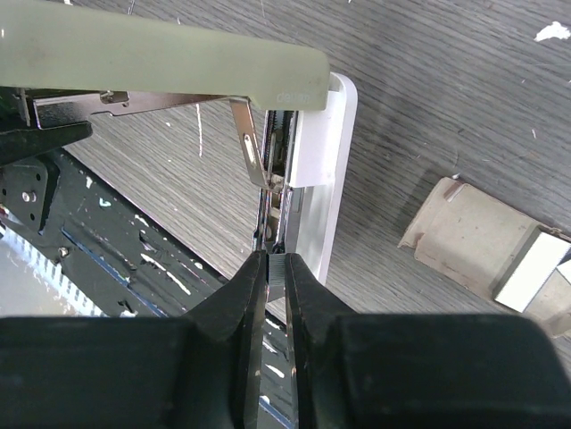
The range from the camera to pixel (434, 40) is 15.0 centimetres.
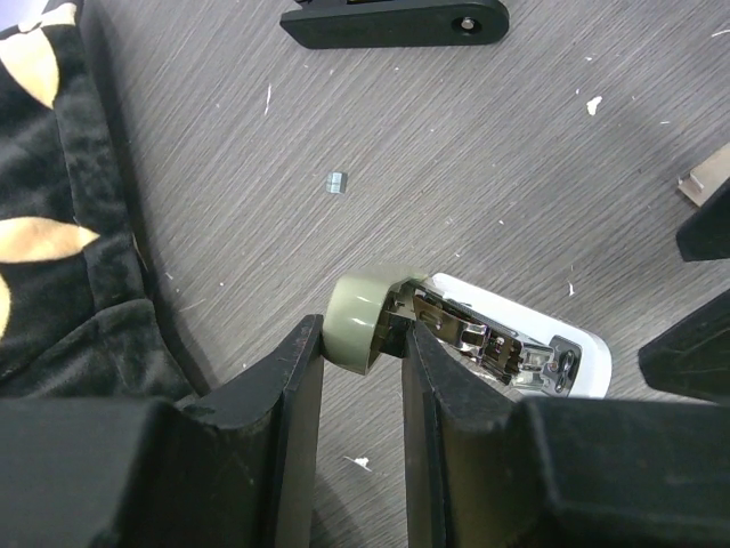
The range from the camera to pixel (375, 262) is 32.0 centimetres.
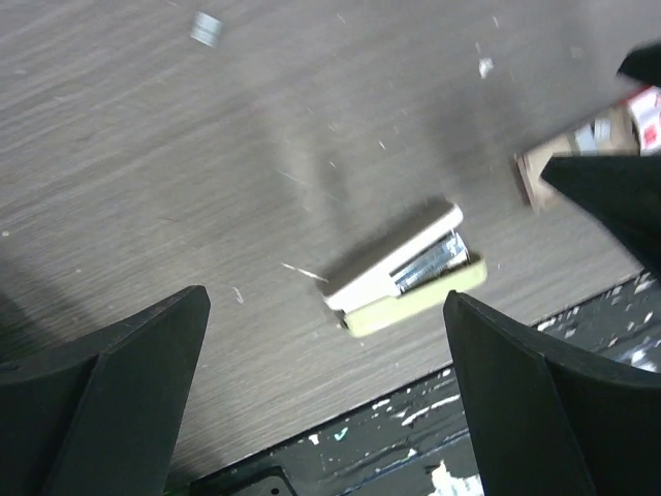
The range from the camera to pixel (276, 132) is 25.1 centimetres.
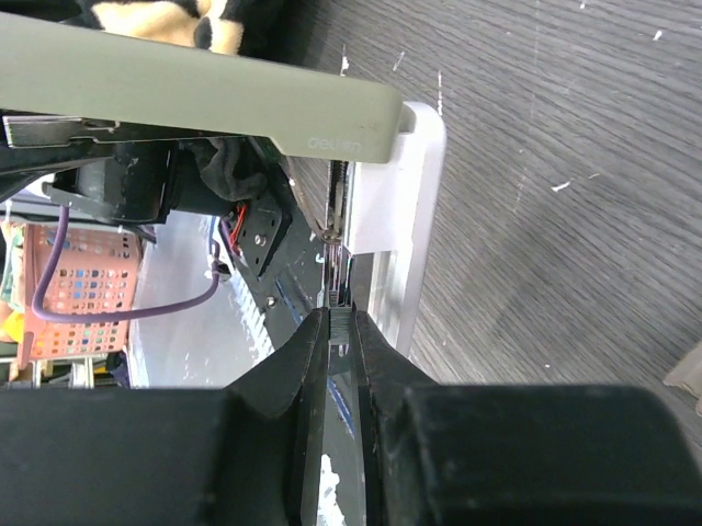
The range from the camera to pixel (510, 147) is 19.0 centimetres.
